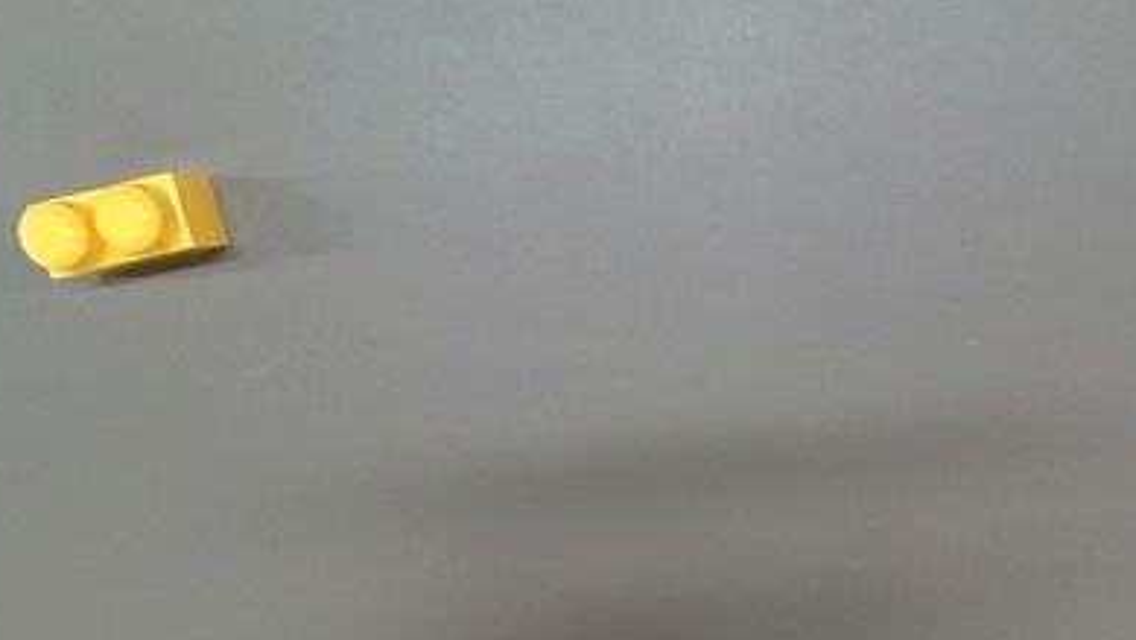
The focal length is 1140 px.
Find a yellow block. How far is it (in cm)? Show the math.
Position in the image: (162, 214)
Edge pixels: (112, 187), (128, 267)
Size in pixels = √((128 − 112)² + (267 − 187)²) = 82 px
Actual size ≈ 3.2 cm
Distance from the camera = focal length × actual size / size in pixels = 1140 × 3.2 / 82 = 44.5 cm
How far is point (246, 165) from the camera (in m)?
0.50
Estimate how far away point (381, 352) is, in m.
0.52
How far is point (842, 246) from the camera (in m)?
0.51
